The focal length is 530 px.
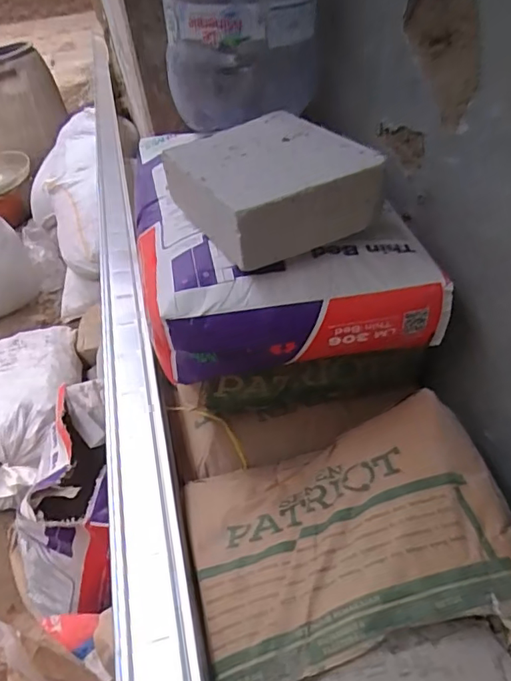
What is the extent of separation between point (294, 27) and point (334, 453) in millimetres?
588

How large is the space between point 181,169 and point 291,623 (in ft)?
1.632

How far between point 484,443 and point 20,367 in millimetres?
1056

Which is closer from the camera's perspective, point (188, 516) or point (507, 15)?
point (507, 15)

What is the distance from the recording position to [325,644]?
0.457 metres

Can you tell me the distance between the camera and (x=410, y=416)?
60.9 centimetres

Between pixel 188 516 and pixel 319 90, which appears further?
pixel 319 90

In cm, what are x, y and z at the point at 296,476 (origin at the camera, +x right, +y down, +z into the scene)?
(5.0, 16.4, 64.2)

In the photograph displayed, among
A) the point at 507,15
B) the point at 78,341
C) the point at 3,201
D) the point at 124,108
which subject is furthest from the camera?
the point at 124,108

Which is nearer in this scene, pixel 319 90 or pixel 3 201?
pixel 319 90

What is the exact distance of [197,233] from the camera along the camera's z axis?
2.151ft

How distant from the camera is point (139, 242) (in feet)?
2.473

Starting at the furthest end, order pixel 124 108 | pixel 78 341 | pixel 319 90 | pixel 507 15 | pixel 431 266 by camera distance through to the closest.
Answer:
pixel 124 108 → pixel 78 341 → pixel 319 90 → pixel 431 266 → pixel 507 15

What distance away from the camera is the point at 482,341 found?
68.5cm

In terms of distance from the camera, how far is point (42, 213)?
1.716m

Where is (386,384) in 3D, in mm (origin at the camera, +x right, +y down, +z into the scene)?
(191, 64, 781)

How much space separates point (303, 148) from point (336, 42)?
294 millimetres

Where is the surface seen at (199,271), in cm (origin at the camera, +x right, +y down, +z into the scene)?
(-6.4, -8.0, 60.9)

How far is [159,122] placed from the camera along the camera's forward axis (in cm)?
100.4

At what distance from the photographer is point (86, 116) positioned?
191.2 centimetres

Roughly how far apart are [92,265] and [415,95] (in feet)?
3.552

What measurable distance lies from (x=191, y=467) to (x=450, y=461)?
1.130 feet

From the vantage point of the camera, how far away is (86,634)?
0.592m
